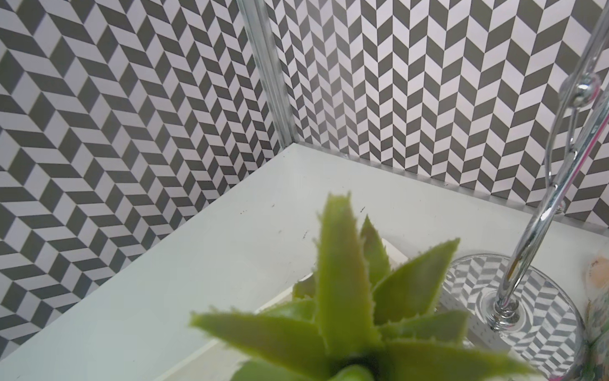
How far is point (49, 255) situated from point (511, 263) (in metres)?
0.537

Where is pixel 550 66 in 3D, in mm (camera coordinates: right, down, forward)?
(273, -128, 295)

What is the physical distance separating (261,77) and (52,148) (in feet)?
1.099

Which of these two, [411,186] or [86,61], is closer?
[86,61]

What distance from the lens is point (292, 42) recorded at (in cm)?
52.2

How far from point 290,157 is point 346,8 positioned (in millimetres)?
263

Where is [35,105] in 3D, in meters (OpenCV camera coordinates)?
(-0.298, -0.085, 0.362)

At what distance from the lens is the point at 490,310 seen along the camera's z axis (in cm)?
25.7

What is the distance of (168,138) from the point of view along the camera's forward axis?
0.473 meters

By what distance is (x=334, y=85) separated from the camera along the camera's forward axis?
0.504m

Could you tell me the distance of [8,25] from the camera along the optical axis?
33.7cm

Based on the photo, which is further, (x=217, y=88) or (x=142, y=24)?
(x=217, y=88)

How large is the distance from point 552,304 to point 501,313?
5.4 cm

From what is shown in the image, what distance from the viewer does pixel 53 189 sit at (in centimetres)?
38.9

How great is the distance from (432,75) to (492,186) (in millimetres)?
177

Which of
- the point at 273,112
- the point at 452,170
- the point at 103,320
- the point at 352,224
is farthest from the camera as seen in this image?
the point at 273,112

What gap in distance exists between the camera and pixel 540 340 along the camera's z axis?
0.747 ft

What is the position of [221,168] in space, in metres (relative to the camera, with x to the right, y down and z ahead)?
(-0.153, -0.036, 0.561)

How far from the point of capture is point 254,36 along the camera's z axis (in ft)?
1.754

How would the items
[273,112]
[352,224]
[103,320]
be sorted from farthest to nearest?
1. [273,112]
2. [103,320]
3. [352,224]

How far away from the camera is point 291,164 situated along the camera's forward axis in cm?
56.8

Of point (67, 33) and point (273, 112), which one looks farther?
point (273, 112)

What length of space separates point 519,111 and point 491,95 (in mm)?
39
